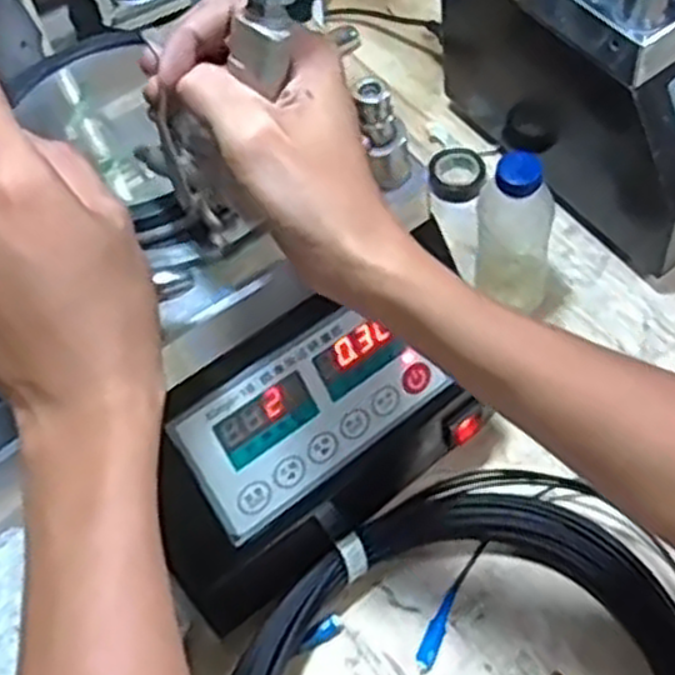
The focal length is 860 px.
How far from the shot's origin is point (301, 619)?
1.878ft

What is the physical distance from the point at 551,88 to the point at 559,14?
212mm

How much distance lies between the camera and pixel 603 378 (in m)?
0.364

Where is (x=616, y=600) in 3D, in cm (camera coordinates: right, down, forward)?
(18.0, 16.5, 57.0)

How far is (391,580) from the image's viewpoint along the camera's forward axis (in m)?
0.618

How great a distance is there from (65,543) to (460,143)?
0.549 m

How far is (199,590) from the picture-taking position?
1.889 feet

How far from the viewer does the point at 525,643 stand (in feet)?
1.919

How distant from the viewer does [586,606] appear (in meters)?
0.588

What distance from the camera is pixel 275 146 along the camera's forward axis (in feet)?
1.114

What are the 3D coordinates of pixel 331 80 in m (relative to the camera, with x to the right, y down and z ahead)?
(-0.003, -0.107, 0.354)

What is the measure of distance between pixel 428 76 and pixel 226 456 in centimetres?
48.6

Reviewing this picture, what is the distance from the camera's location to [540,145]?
2.471 ft

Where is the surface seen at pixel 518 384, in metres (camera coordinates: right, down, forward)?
(0.076, 0.019, 0.364)

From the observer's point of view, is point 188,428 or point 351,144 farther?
point 188,428

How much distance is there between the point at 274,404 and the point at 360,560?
13.3 centimetres

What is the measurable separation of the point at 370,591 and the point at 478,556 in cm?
7.3

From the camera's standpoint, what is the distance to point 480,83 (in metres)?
0.803

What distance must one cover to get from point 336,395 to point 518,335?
0.186m
